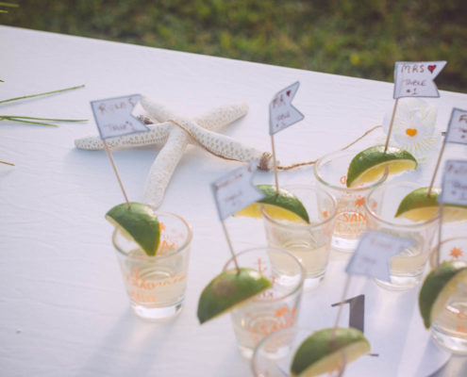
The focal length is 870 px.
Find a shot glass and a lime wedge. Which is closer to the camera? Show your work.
Shot glass: at (270, 300), depth ≈ 51.0 cm
Lime wedge: at (378, 164), depth ≈ 62.6 cm
Depths: 51.0 < 62.6
Closer: shot glass
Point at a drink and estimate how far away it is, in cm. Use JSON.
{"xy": [157, 270], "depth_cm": 54.9}
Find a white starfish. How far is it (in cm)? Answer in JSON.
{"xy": [178, 142], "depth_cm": 72.3}
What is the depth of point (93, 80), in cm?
87.2
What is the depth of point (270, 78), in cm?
86.5
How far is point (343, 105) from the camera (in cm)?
81.1
